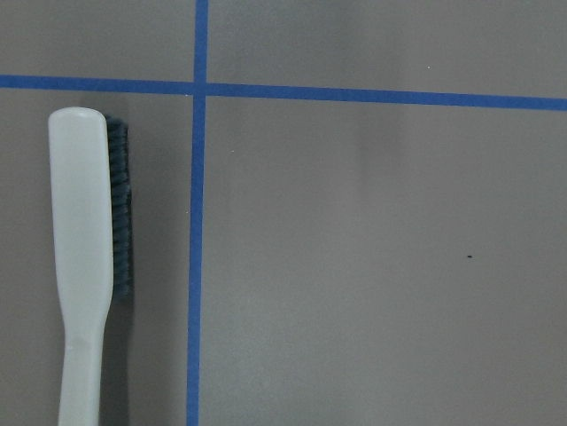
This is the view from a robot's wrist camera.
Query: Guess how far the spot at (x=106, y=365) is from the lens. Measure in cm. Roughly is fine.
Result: around 34 centimetres
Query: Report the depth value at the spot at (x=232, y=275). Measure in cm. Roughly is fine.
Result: around 34 centimetres
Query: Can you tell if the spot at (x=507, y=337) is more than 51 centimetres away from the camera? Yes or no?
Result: no
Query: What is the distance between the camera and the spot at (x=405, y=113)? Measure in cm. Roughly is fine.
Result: around 34 centimetres
